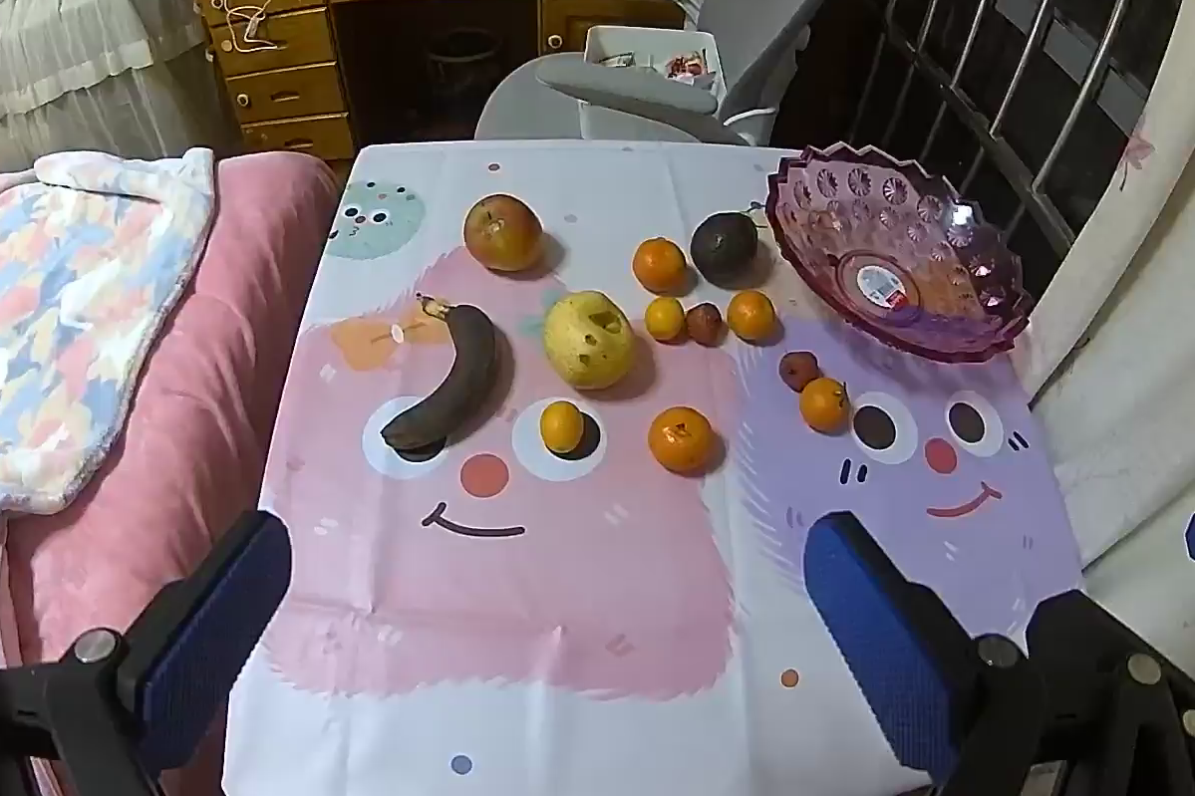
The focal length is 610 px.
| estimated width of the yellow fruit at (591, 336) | 6.7 cm |
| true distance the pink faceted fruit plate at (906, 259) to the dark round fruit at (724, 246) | 22.9 cm |
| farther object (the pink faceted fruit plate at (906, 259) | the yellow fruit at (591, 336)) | The pink faceted fruit plate |
